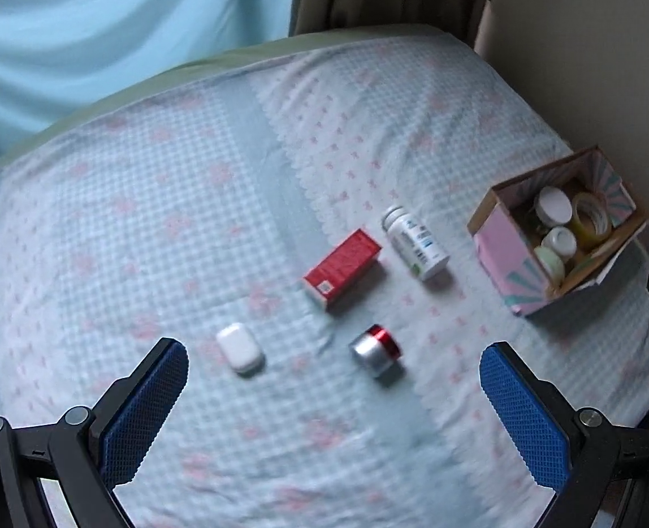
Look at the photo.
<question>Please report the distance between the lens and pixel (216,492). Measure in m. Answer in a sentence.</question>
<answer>Pixel (216,492) has a depth from the camera of 0.334 m.</answer>
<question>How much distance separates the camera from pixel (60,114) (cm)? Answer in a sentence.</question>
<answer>From where the picture was taken, pixel (60,114) is about 74.0 cm away.</answer>
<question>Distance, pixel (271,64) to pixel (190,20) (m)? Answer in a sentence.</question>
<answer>Taking depth into account, pixel (271,64) and pixel (190,20) are 0.372 m apart.</answer>
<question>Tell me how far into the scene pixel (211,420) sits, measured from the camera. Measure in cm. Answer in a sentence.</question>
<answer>Pixel (211,420) sits 37.4 cm from the camera.</answer>
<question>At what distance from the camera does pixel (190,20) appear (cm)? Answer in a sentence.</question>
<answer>Pixel (190,20) sits 73.1 cm from the camera.</answer>
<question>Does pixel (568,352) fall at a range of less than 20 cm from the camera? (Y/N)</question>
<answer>N</answer>
